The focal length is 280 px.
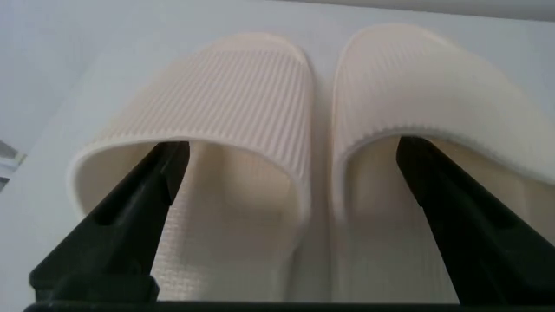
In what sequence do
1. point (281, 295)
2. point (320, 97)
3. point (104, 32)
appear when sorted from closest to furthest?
point (281, 295)
point (320, 97)
point (104, 32)

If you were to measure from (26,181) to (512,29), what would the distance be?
0.37 metres

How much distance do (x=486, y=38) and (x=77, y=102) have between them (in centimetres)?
32.3

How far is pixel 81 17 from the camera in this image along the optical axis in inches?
11.78

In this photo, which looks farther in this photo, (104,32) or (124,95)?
(104,32)

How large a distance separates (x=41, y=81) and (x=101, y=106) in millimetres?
311

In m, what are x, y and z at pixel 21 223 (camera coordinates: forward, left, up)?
(0.163, 0.147, -0.040)

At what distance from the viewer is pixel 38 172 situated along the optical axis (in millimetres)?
181

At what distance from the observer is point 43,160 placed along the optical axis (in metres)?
0.18

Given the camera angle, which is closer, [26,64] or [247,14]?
[247,14]

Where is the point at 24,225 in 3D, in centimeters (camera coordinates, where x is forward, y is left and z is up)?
(16.2, 14.4, -4.1)

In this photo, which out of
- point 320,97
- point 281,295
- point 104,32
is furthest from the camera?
point 104,32

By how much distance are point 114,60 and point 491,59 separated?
30.0 cm

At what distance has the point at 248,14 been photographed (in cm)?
25.4

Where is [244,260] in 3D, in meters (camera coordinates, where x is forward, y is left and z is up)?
(0.144, 0.016, -0.054)

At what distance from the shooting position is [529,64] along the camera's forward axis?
211 millimetres

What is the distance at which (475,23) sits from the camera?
232 millimetres

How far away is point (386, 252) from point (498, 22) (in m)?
0.23

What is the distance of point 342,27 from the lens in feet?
0.78

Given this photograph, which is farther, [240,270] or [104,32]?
[104,32]

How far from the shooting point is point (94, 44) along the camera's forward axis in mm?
330

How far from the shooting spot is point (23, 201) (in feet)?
0.56

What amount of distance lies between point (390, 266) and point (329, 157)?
0.07 m
